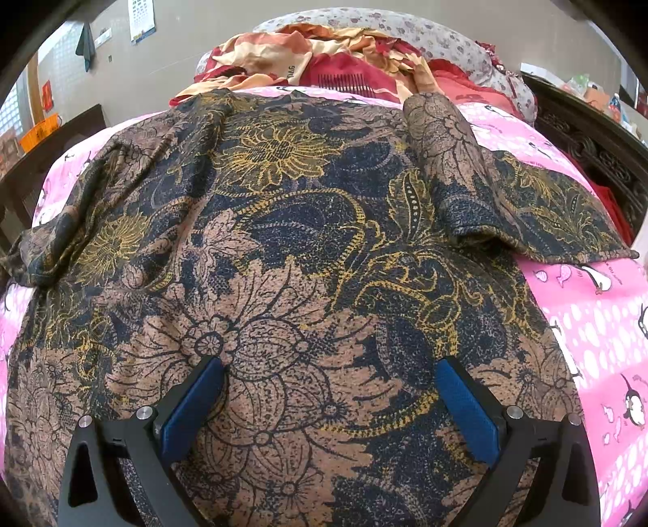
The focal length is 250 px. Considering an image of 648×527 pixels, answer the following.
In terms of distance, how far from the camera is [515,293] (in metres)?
0.123

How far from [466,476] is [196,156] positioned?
27.4 centimetres

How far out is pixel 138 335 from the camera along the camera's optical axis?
0.358 feet

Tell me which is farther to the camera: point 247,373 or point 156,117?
point 156,117

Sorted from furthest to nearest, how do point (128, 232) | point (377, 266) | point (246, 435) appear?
point (128, 232)
point (377, 266)
point (246, 435)

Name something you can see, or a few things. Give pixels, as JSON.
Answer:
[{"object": "messy red blanket", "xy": [324, 52]}]

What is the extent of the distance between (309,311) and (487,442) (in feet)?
0.317

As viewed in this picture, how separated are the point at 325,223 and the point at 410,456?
13.2cm

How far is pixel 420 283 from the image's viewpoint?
0.129 m

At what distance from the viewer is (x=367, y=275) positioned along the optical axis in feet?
0.434

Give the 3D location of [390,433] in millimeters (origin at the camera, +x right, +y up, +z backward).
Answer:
(26, -61, -88)

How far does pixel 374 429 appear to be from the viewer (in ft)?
0.293

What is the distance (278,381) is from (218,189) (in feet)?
0.467

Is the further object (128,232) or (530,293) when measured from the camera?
(128,232)

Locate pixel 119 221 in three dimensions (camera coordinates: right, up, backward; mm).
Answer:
(-196, 60, -171)

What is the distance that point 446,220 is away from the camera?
0.129 meters

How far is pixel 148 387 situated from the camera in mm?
94

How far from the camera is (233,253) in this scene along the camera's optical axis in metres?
0.141
